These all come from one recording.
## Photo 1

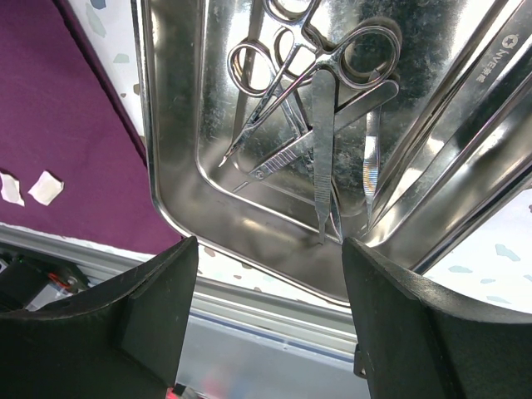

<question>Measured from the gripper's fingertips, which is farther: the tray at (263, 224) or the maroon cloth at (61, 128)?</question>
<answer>the maroon cloth</answer>
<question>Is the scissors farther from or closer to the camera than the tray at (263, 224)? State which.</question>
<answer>closer</answer>
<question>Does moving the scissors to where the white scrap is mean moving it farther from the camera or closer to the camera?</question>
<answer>farther</answer>
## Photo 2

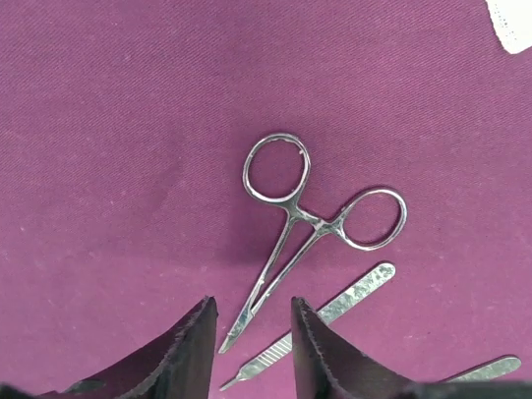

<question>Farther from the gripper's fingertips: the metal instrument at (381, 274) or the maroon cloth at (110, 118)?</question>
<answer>the maroon cloth</answer>
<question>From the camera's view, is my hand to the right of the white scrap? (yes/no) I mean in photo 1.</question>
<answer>yes</answer>
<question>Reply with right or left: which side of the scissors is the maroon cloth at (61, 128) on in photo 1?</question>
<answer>left</answer>
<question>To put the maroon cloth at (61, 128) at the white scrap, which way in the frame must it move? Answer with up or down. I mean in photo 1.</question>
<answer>down</answer>
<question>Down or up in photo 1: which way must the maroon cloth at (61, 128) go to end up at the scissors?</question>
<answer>up</answer>
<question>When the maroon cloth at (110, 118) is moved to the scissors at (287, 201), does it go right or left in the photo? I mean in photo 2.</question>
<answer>right</answer>
